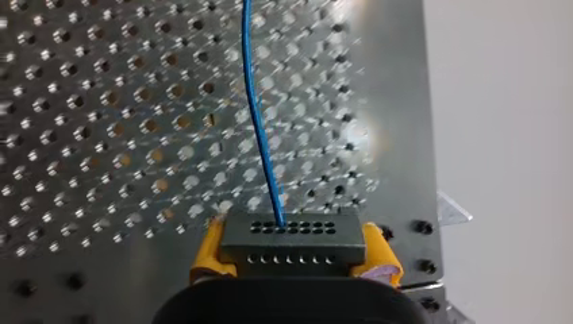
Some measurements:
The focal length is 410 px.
i need the depth for the perforated table @ (102, 135)
A rough figure will do. Answer: Depth: 10 in.
What distance is point (411, 64) from the camera at? A rough figure will do. Answer: Estimated at 11 in.
What is the distance between the camera and point (502, 77)? A rough figure will do. Answer: Around 11 in.
How far away does point (15, 303) sit from the point where this was shot? A rough figure will do. Answer: 10 in.
how far away is point (349, 87) from the camera in this shot
A rough figure will do. Answer: Close to 11 in.
